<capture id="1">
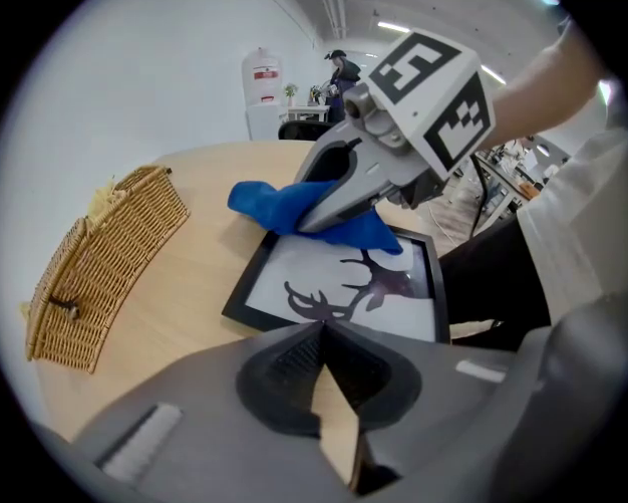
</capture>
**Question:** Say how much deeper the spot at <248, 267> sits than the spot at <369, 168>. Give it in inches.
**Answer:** 1.6 in

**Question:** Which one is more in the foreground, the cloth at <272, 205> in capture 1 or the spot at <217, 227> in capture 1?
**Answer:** The cloth at <272, 205> in capture 1

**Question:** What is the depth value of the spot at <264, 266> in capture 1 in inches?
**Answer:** 5.9 in

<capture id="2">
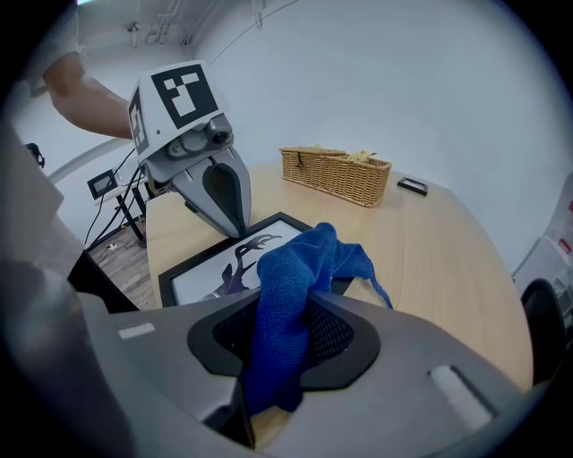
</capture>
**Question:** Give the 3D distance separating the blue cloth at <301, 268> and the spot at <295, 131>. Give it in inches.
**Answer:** 44.6 in

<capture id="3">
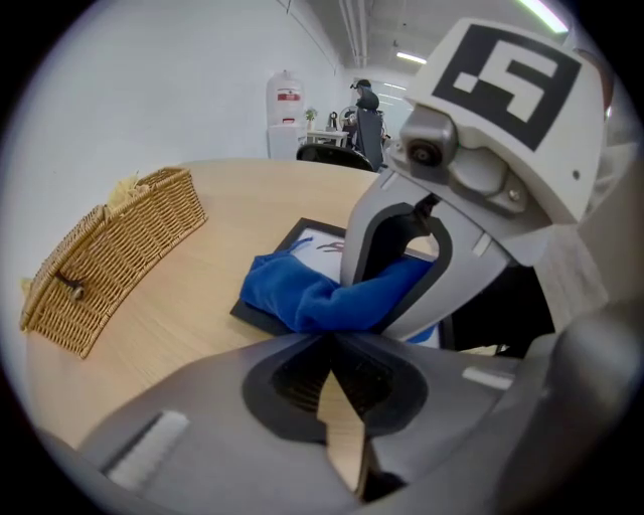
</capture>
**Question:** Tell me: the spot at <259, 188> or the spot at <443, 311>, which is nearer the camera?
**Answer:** The spot at <443, 311>

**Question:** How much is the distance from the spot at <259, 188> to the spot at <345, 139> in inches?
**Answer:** 75.7 in

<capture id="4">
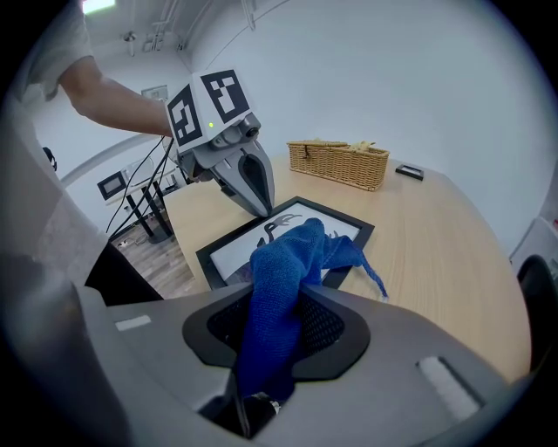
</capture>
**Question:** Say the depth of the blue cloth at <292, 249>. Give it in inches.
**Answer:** 4.4 in

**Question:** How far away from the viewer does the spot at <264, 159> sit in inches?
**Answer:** 7.9 in

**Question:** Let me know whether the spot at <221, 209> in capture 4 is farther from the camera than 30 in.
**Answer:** No

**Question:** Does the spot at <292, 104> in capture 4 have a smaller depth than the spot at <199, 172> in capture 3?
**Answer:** No

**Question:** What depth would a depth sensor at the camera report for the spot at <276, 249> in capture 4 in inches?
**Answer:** 4.2 in

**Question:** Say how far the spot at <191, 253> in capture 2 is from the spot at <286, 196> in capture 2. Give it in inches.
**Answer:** 9.2 in

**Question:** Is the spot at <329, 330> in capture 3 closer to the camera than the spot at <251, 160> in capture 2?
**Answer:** Yes

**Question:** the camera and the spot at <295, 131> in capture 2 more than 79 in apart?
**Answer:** No

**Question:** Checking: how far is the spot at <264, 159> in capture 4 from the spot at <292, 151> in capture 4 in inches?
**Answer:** 10.9 in

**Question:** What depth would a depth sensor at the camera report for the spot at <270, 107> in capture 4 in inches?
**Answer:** 39.2 in

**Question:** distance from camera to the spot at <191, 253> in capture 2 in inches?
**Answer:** 6.8 in

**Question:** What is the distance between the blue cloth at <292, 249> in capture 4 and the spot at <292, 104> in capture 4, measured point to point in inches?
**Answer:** 47.4 in

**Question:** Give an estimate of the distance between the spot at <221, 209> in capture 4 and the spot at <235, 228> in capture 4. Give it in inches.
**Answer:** 3.6 in

